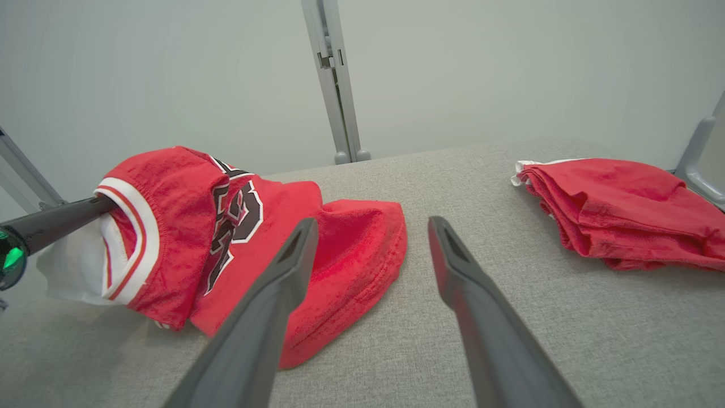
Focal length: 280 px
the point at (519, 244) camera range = 26.7 cm
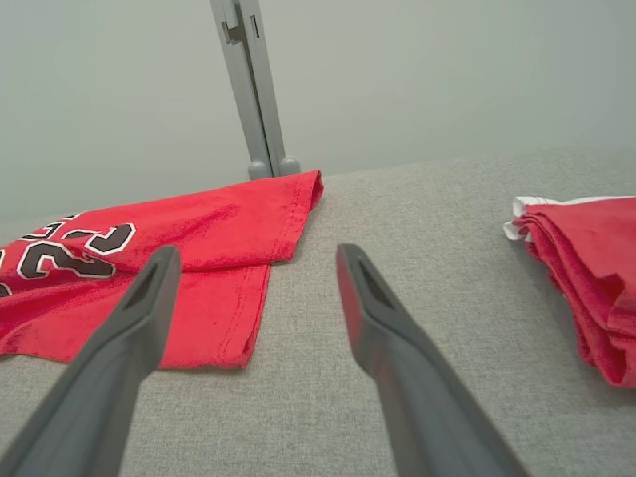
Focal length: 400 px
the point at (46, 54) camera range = 64.0 cm
